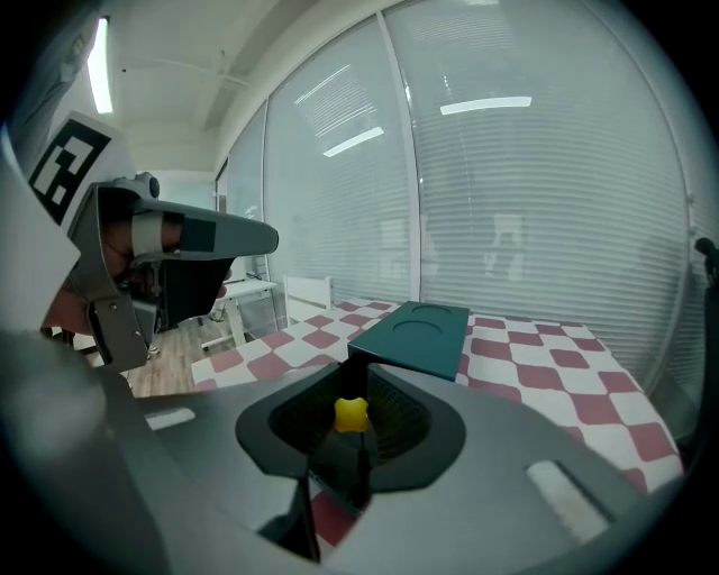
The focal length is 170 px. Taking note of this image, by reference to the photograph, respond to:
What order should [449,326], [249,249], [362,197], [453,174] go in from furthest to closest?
[362,197]
[453,174]
[449,326]
[249,249]

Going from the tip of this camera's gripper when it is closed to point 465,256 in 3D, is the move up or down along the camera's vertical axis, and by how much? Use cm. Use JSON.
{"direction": "up", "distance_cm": 13.5}

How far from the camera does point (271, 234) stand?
0.390 feet

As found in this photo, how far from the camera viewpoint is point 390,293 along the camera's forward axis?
2.069 feet

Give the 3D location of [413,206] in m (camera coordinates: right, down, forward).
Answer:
(0.173, -0.251, 0.507)

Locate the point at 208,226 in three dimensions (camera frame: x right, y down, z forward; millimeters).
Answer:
(-90, -34, 77)

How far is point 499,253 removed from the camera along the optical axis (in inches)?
15.73

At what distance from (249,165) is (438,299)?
68.58 inches

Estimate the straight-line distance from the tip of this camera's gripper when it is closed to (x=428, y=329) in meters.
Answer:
0.193

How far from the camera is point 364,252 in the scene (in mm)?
661

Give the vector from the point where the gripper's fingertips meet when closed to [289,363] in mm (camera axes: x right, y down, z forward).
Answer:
(-123, 93, 174)

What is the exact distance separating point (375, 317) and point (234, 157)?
7.532 ft

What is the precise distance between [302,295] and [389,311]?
0.422 metres

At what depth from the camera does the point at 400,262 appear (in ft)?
1.911

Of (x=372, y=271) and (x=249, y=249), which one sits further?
(x=372, y=271)

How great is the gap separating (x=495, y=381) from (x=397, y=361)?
175 mm

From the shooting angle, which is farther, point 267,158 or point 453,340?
point 267,158

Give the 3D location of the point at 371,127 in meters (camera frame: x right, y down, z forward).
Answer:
(0.042, -0.606, 0.518)

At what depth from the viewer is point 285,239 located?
0.963 m

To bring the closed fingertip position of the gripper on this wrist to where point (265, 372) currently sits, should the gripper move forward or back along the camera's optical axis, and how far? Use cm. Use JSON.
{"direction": "forward", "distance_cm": 14.5}

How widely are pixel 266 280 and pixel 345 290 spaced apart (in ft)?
2.571

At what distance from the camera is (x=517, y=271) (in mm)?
376

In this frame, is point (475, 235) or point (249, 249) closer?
point (249, 249)

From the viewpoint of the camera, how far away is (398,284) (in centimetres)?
60.4

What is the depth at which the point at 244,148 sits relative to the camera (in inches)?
47.00

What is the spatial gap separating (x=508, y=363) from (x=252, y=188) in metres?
1.745

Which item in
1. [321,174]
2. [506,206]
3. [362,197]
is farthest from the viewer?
[321,174]
